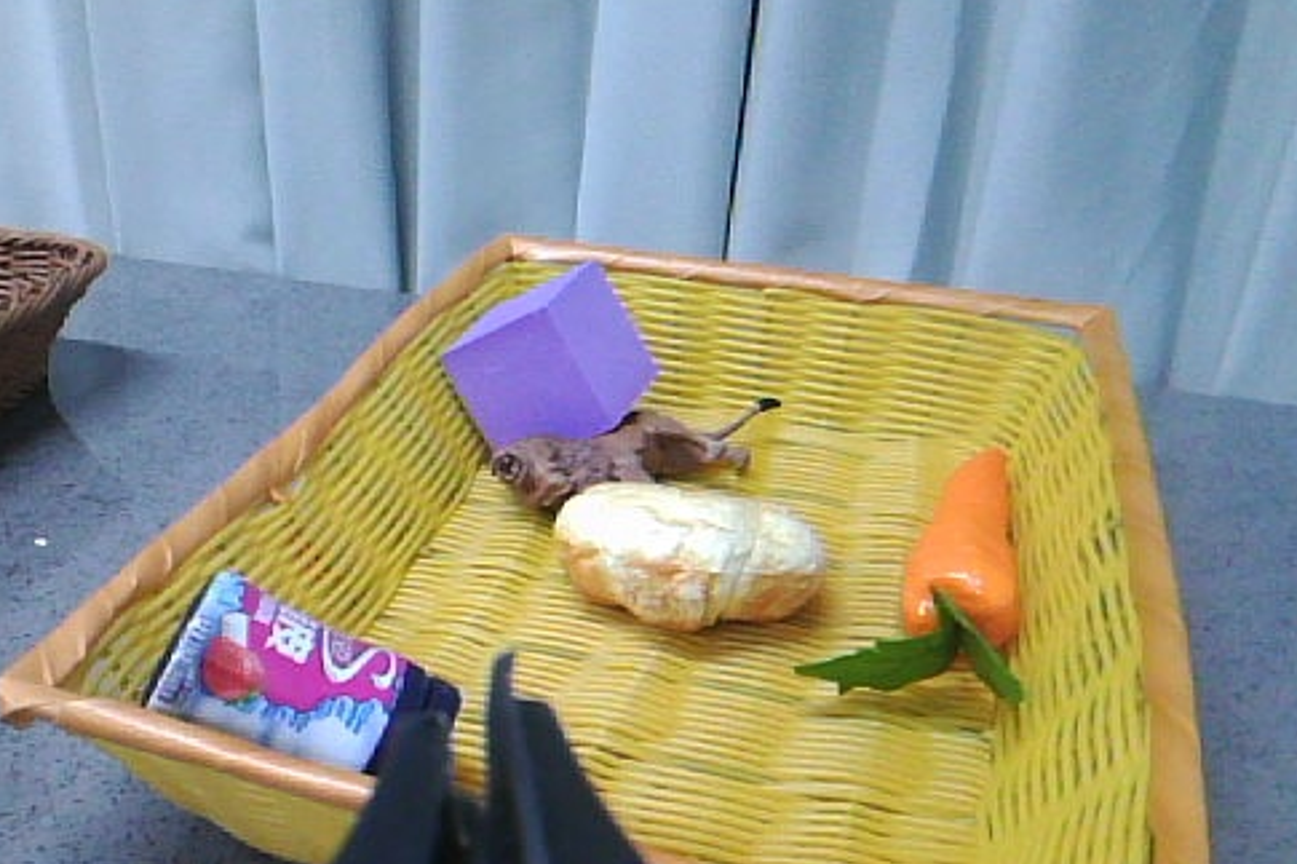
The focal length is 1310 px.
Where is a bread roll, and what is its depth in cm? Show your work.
Position in the image: (688, 555)
Opposite edges: (560, 544), (825, 577)
Apparent size = √((825 − 560)² + (577 − 544)²) = 267 px
Actual size ≈ 9.4 cm
Depth = focal length × actual size ÷ apparent size = 1310 × 9.4 ÷ 267 = 46.1 cm
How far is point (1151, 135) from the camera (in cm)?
66.4
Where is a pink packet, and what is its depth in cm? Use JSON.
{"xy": [298, 672], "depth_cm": 35.7}
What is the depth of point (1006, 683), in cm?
41.1
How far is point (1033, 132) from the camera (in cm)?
67.0
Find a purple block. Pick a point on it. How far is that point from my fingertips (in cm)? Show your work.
Where the fingertips would meet: pixel (488, 812), depth ≈ 11.7 cm
Purple block: pixel (544, 357), depth ≈ 53.6 cm
Ahead = object depth − fingertip depth = 53.6 − 11.7 = 41.9 cm
Right of the fingertips ≈ 3.4 cm
Down from the fingertips ≈ -7.0 cm
Distance = √(ahead² + right² + down²) = √(41.9² + 3.4² + (-7.0)²) = 42.6 cm
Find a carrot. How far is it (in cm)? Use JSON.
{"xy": [964, 544], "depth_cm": 46.4}
